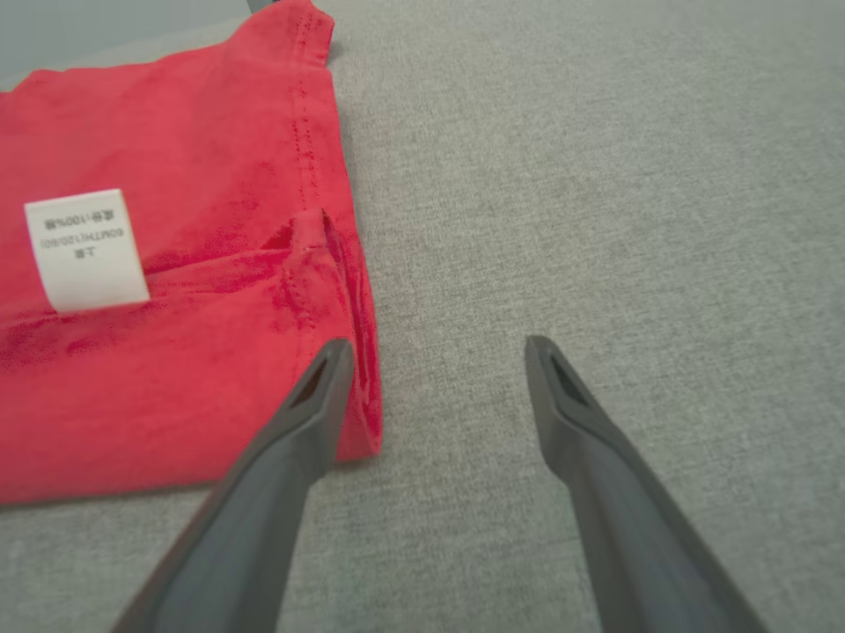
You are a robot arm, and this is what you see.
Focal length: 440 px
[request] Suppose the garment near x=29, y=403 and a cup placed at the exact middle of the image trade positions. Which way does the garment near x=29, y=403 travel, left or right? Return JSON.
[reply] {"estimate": "right"}
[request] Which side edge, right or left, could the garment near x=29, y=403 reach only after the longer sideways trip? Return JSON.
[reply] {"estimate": "right"}
